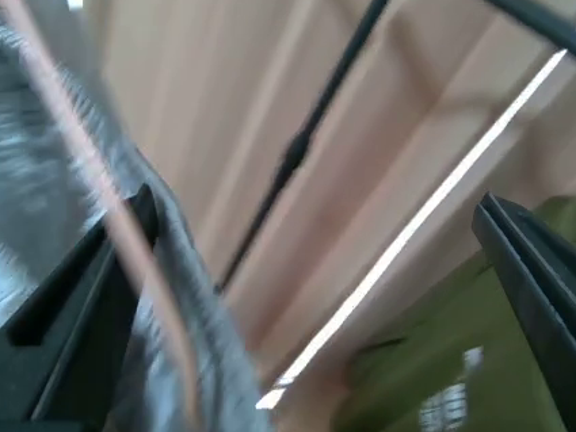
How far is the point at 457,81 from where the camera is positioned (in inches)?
22.06

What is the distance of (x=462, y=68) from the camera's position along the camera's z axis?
0.550 metres

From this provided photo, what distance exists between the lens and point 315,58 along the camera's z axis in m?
0.733

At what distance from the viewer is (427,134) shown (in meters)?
0.616

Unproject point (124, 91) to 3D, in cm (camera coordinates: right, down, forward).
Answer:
(-44.0, -33.4, 117.5)

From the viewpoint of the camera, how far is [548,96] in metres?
0.509

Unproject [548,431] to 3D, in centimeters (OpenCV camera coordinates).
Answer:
(20.4, 16.9, 33.6)

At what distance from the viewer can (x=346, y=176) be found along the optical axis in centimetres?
74.4

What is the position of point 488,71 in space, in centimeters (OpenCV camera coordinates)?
(24.7, -17.9, 54.1)

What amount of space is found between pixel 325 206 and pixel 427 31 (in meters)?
0.336

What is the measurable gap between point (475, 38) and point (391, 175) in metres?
0.221

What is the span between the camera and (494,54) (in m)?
0.530

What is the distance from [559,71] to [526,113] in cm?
5.6

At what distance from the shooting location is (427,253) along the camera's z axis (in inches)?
26.43

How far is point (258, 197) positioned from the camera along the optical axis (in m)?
0.944
